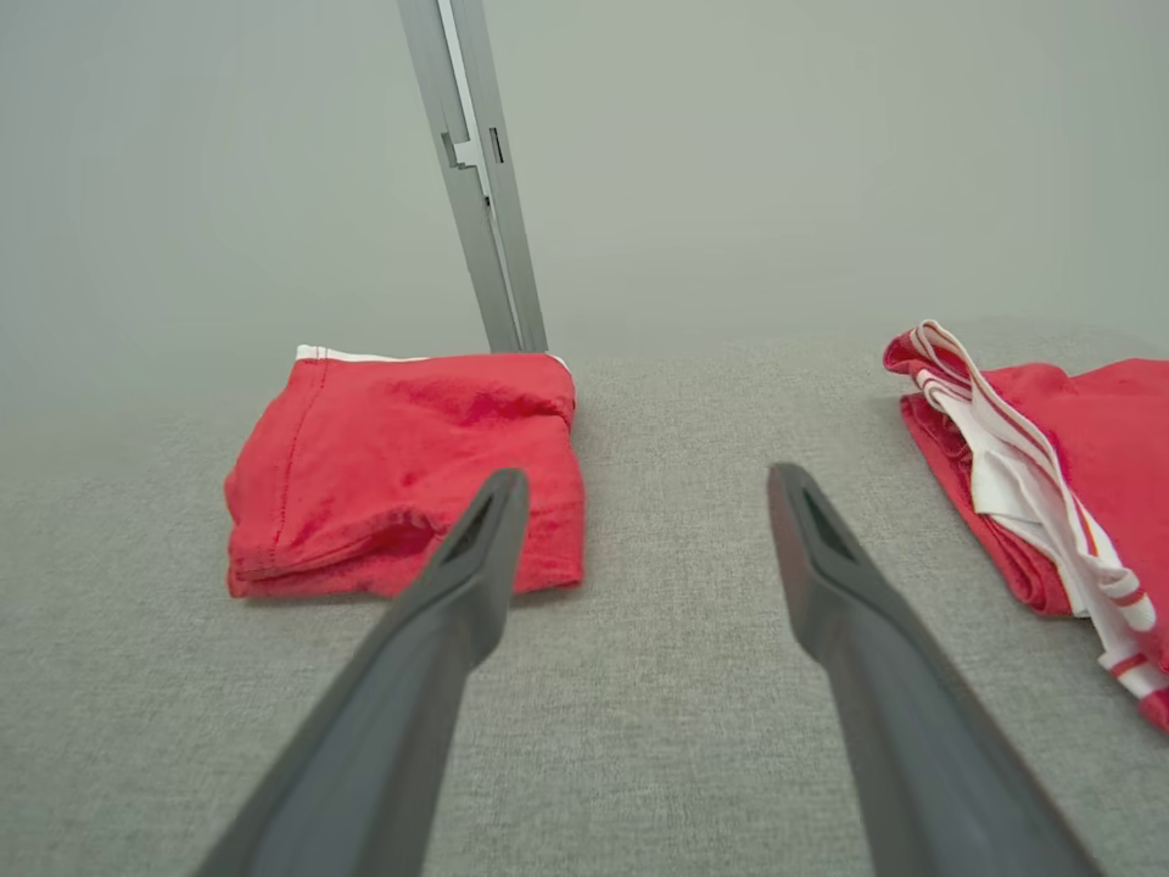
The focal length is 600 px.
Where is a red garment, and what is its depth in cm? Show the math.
Location: (385, 434)
Opposite edges: (231, 472), (577, 467)
Apparent size = sqrt((577 - 231)^2 + (472 - 467)^2) = 346 px
Real size ≈ 15.4 cm
Depth = focal length * real size / apparent size = 600 * 15.4 / 346 = 26.7 cm
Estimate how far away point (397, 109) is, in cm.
63.8
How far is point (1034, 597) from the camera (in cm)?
21.7
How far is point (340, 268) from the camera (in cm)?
73.6
